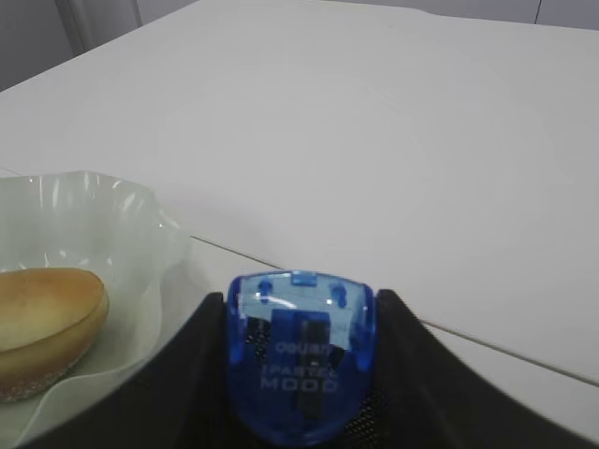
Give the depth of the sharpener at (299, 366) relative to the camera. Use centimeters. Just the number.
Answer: 10.9
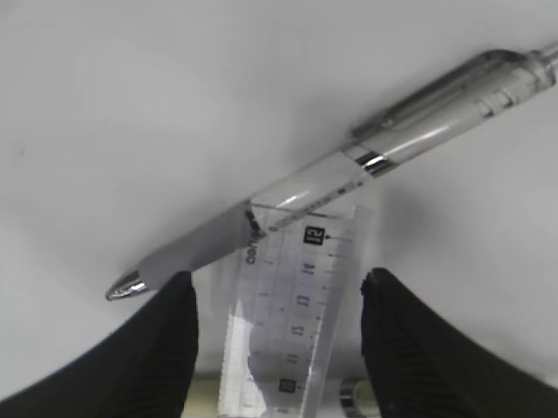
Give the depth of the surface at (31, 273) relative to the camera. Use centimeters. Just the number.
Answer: 14.4
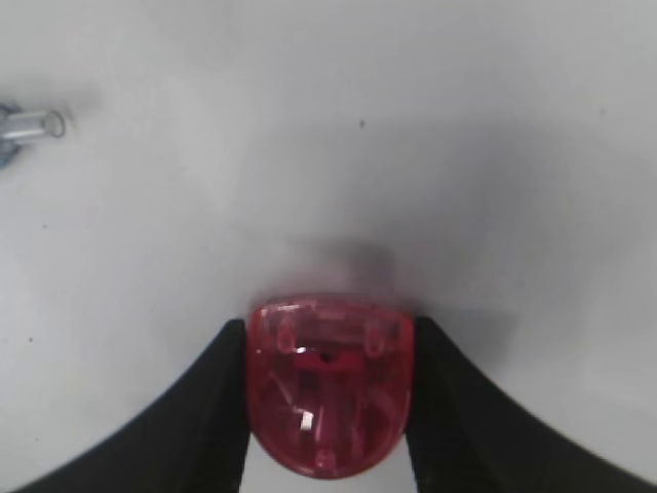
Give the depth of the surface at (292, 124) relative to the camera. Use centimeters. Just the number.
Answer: 10.3
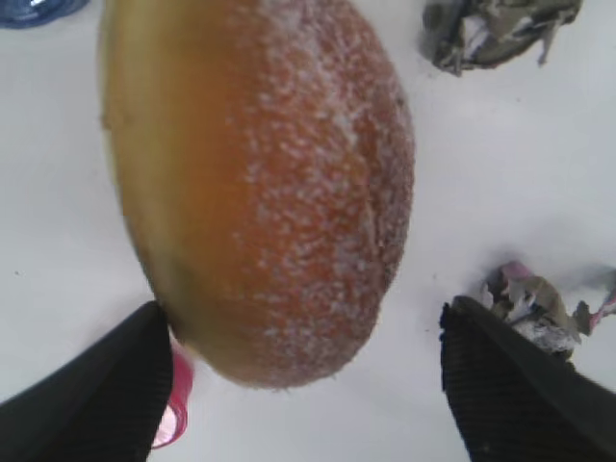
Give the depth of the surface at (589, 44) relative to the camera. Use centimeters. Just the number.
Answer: 13.5
